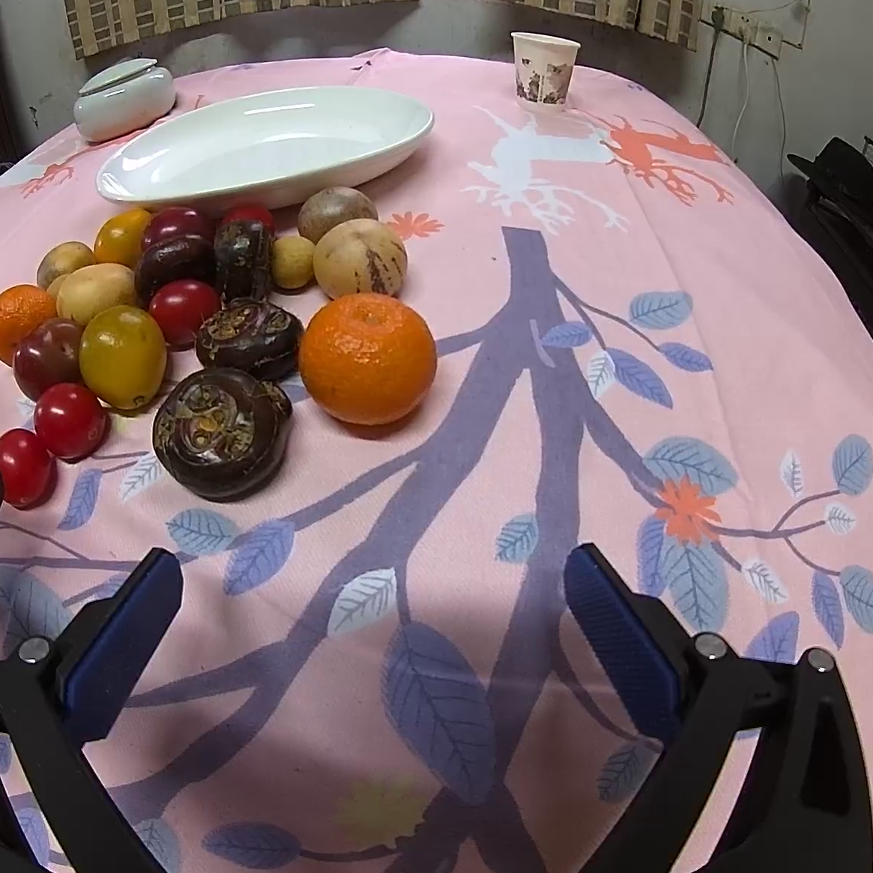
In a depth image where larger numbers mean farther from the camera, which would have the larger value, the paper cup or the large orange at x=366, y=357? The paper cup.
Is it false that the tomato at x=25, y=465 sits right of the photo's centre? Yes.
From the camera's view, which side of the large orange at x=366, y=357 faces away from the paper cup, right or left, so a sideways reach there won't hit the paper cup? Left.
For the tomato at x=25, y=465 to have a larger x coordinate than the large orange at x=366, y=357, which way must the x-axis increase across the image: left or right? Left.
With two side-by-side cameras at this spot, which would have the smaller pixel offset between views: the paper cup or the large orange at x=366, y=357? The paper cup.
